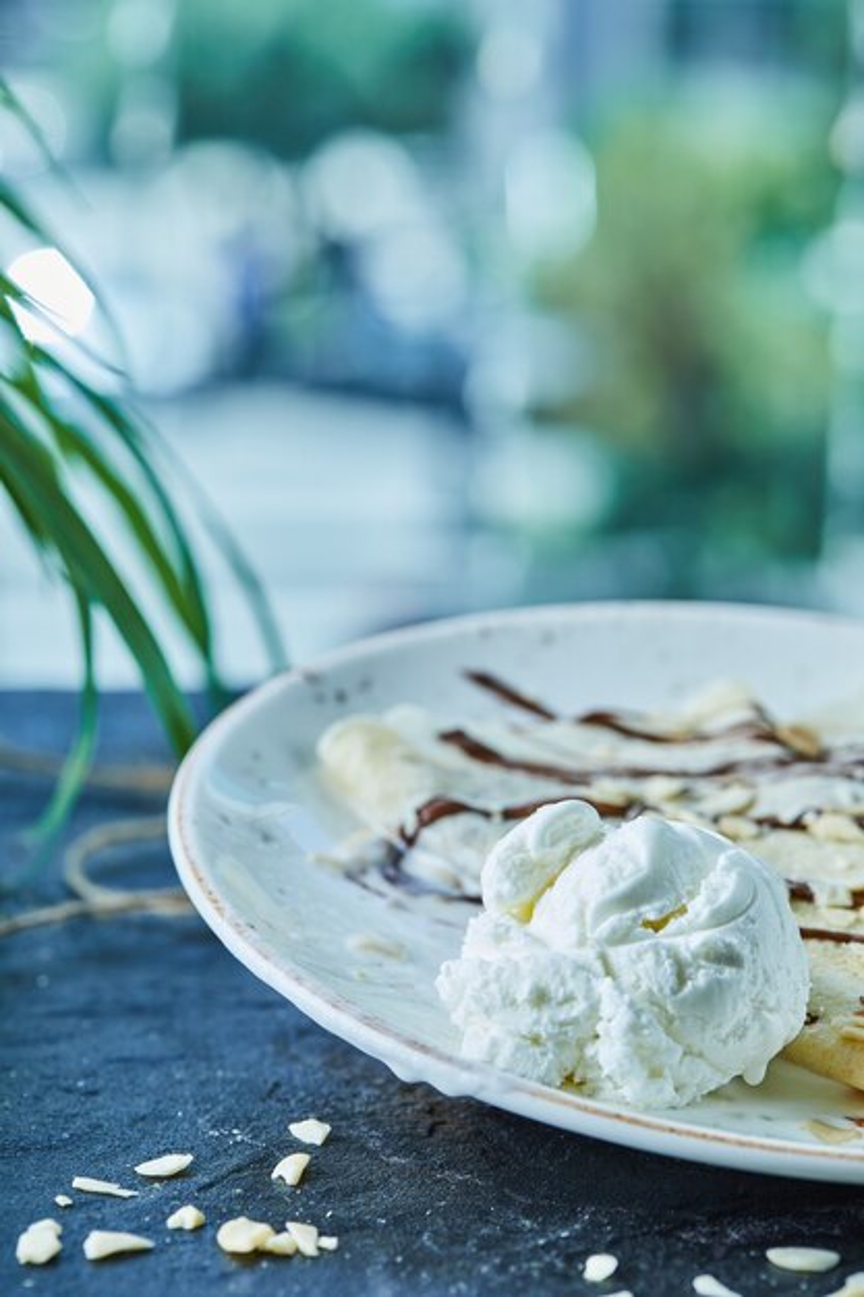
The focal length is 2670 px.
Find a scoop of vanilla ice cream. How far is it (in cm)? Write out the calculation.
Location: (628, 958)
Endpoints: (463, 945), (807, 978)
Size in pixels = √((807 - 463)² + (978 - 945)²) = 346 px
True size ≈ 5.9 cm
Distance from the camera = focal length × true size / size in pixels = 2670 × 5.9 / 346 = 45.5 cm
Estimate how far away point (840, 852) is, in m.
0.549
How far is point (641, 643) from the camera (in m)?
0.665
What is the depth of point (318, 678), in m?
0.623
